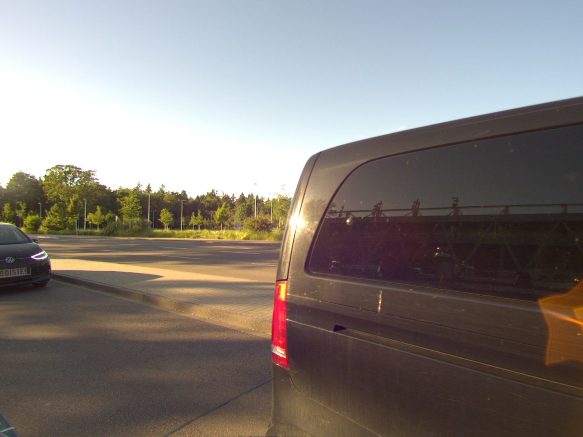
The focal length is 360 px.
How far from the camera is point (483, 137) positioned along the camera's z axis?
1.22m

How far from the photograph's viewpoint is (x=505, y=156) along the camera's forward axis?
122cm

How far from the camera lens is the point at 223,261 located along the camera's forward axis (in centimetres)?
1460

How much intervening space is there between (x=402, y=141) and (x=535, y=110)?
412 mm

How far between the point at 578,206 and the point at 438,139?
435 millimetres

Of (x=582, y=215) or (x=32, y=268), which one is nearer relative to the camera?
(x=582, y=215)

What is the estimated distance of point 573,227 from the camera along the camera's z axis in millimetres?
1108

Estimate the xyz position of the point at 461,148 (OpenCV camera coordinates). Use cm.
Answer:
(56, -23, 125)

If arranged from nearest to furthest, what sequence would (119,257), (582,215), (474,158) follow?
(582,215) → (474,158) → (119,257)

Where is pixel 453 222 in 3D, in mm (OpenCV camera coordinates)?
(549, 12, 1279)

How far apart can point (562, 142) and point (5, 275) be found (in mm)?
9392

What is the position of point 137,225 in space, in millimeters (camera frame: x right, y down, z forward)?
(-19959, 911, 45666)

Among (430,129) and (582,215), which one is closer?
(582,215)

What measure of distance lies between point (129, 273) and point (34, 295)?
2.45 m

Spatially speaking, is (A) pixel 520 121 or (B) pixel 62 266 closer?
(A) pixel 520 121

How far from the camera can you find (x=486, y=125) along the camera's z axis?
1.27 meters

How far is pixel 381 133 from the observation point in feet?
4.90

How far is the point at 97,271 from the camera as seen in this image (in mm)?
10080

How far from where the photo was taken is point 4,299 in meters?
6.83

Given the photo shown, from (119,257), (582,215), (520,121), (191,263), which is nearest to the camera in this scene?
(582,215)

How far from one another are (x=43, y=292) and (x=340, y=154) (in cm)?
854

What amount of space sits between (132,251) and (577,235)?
2200 centimetres

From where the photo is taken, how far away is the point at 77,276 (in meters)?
9.06
